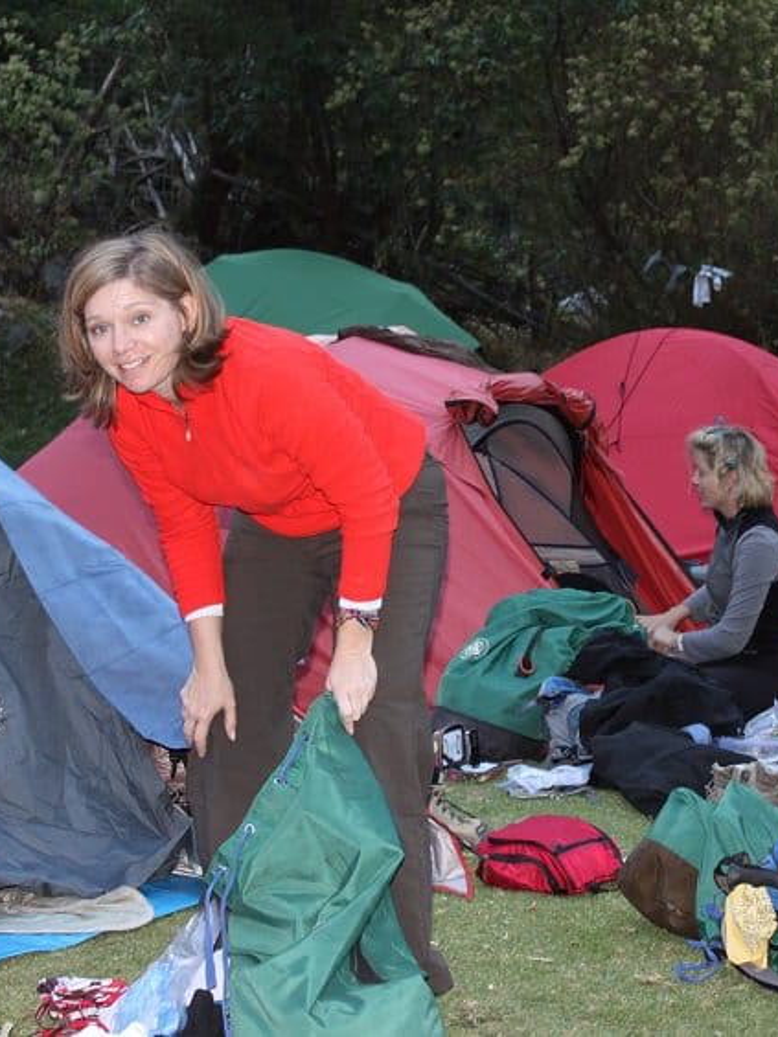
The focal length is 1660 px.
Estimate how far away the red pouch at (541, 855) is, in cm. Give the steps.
Edge pixels: (477, 855), (622, 855)
Real span ≈ 37.5 cm
Span in the image = 622 − 477 = 145 px
Depth = focal length × real span / span in the image = 1660 × 37.5 / 145 = 429.3 cm
